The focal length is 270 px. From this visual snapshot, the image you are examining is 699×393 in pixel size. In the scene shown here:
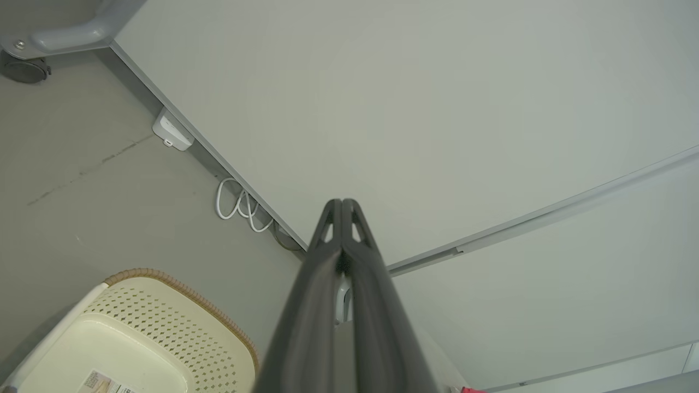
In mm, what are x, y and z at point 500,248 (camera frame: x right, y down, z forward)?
(495, 198, 861)

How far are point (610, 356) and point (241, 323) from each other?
1.710 m

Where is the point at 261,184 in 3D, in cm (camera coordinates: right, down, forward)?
(-24.1, -1.0, 74.8)

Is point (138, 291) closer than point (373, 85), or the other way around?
point (138, 291)

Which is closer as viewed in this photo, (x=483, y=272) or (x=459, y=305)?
(x=483, y=272)

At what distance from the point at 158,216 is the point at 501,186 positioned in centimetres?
84.6

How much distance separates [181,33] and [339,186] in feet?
1.637

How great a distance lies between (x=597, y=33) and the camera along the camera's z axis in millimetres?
517

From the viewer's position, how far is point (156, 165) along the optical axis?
61.3 cm

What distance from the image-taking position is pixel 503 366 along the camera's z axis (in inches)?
50.86

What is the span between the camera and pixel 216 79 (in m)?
0.597

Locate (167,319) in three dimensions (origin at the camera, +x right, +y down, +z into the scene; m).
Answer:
(-0.289, 0.211, 0.418)

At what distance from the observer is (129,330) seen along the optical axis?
41.7cm

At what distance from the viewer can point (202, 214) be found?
2.194 ft

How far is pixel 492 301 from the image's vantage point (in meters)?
1.010

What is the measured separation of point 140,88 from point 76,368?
620mm

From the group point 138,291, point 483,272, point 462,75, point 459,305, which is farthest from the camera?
point 459,305

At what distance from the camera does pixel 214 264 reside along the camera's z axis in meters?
0.635

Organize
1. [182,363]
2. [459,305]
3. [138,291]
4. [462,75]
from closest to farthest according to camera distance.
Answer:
1. [138,291]
2. [182,363]
3. [462,75]
4. [459,305]

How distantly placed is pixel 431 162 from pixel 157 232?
65.1cm

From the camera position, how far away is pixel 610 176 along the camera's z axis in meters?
0.696

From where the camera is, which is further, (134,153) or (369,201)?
(369,201)

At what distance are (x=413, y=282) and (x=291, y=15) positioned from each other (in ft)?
2.930
